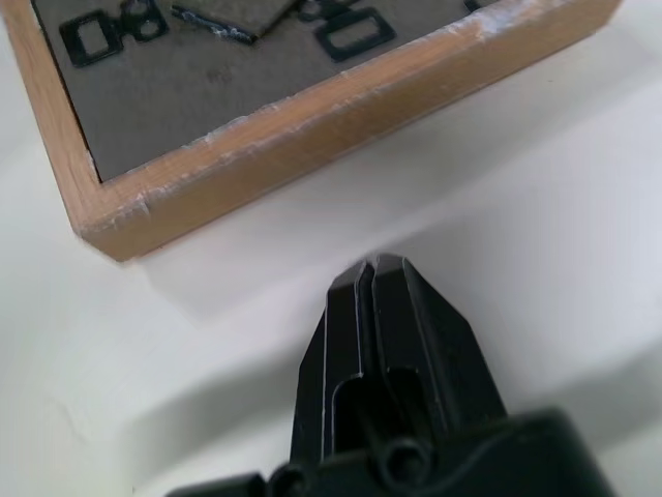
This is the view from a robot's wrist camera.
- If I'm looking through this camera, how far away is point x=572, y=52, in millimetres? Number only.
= 124
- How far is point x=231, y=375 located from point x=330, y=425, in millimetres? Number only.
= 48
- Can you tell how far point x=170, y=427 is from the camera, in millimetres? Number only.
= 99
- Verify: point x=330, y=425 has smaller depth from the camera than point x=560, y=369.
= Yes.
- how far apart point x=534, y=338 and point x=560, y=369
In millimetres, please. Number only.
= 9
